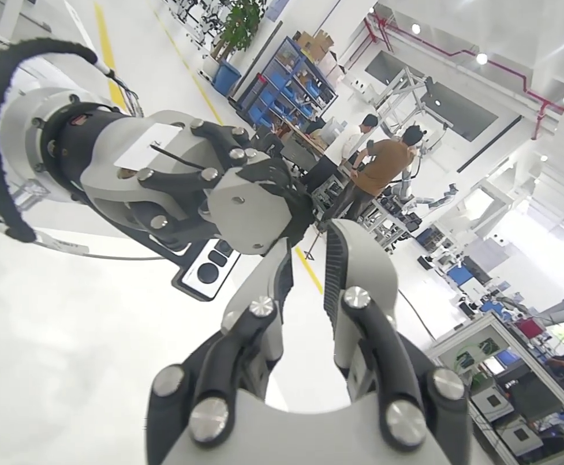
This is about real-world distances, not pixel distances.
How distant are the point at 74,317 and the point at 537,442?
3528 mm

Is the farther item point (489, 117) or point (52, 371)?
point (489, 117)

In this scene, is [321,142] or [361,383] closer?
[361,383]

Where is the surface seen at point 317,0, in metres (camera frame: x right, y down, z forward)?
(0.653, -3.967, 4.448)

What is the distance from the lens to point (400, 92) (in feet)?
12.65

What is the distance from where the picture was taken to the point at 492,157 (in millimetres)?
5145

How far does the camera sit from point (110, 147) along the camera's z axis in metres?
0.15

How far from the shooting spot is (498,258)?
525.1cm

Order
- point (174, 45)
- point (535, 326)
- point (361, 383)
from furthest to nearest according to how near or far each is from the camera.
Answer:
1. point (174, 45)
2. point (535, 326)
3. point (361, 383)

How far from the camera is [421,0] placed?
4.90 meters

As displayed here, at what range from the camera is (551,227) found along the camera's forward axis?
16.105ft

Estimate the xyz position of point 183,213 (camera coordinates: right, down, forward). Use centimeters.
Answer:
(-5.0, -1.0, 14.1)

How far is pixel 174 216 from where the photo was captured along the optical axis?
5.58 inches

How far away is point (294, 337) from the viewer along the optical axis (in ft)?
5.57

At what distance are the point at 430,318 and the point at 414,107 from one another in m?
3.64

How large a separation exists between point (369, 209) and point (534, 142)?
4.13 metres

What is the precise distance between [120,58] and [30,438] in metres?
3.67

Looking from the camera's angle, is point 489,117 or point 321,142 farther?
point 489,117

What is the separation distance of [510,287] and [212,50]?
757.7 centimetres

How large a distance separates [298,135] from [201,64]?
2.74 meters

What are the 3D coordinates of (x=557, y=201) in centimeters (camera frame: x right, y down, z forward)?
(570.5, -63.5, 470.7)

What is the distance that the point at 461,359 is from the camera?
253.2 centimetres

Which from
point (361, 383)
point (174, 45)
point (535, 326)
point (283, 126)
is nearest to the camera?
point (361, 383)
